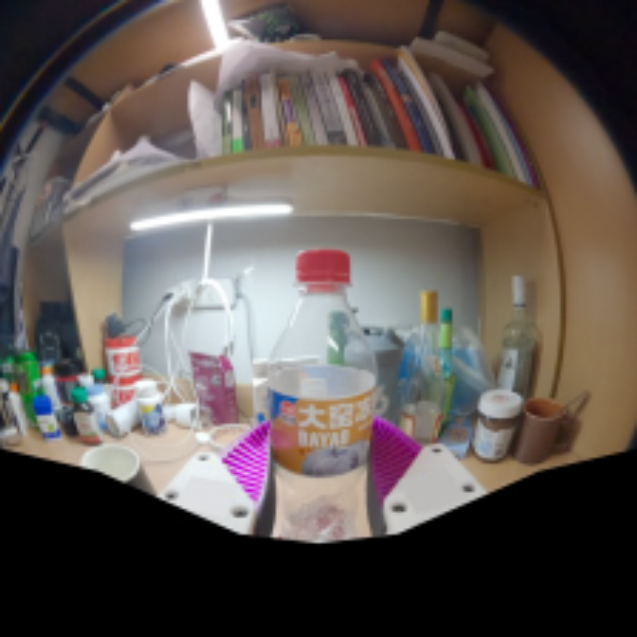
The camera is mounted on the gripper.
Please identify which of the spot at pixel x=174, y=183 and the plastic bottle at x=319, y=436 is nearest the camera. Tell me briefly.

The plastic bottle at x=319, y=436 is closer.

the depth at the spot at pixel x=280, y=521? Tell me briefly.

Maybe 8.5in.

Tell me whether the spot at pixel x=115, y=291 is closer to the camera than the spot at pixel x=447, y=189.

No.

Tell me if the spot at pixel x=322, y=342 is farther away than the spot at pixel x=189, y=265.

No.

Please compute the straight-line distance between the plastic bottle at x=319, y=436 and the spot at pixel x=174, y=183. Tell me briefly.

roughly 16.0in

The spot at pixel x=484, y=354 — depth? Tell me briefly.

Roughly 15.7in from the viewpoint.

